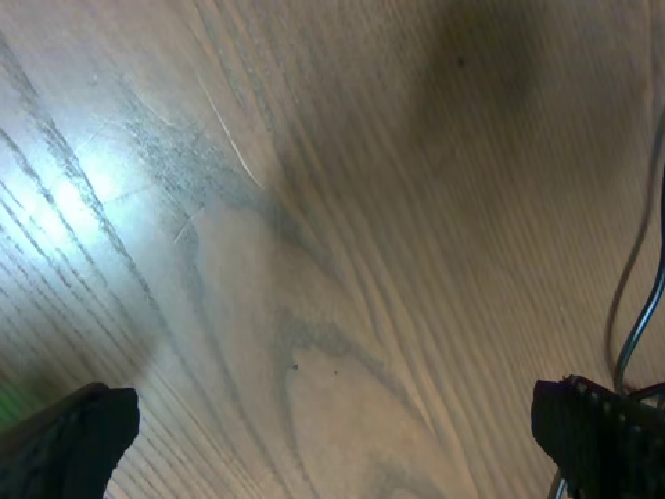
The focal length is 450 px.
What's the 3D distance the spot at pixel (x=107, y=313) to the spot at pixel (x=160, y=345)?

Around 0.027 m, point to point.

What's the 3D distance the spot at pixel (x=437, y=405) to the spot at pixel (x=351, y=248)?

Around 0.105 m, point to point.

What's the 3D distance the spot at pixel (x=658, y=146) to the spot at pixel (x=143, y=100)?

Around 0.254 m, point to point.

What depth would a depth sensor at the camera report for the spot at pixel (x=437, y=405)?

Roughly 0.248 m from the viewpoint.

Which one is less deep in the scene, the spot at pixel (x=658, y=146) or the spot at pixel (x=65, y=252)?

The spot at pixel (x=65, y=252) is closer.

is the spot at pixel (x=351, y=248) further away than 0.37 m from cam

No

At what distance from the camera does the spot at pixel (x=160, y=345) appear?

Approximately 0.210 m.

